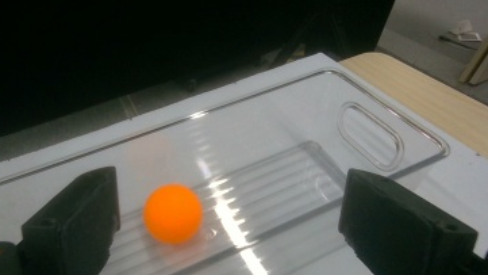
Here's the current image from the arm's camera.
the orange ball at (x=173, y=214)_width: 0.04 m
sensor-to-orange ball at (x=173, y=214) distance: 0.19 m
